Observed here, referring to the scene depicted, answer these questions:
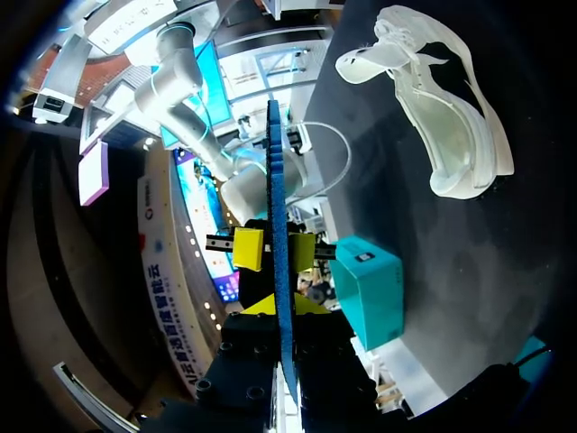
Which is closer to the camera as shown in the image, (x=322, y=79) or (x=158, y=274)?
(x=322, y=79)

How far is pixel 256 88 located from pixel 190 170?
3.914 metres

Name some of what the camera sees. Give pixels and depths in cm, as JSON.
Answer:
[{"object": "insole", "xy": [278, 180], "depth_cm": 8.2}, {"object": "white shoe", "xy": [433, 118], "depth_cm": 13.8}]

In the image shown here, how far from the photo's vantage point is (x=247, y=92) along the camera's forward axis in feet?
11.384

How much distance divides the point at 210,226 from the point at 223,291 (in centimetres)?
257.1

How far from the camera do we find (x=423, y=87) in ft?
0.368

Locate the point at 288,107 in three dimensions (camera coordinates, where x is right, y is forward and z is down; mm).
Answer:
(50, 4300, -2905)

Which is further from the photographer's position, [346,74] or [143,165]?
[143,165]

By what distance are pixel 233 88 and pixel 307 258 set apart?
4293mm

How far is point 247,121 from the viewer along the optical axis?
108.24 inches

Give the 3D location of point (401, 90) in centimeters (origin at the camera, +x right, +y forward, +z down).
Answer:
(11.8, 13.6, -13.4)

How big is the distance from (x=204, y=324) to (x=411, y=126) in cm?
687.9

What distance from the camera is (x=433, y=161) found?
0.158m

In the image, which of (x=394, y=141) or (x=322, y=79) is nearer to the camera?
(x=394, y=141)

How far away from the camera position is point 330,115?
60.8 cm

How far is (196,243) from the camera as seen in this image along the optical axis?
639.6cm

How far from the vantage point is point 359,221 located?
2.257 ft

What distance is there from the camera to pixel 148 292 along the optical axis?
448.1 centimetres
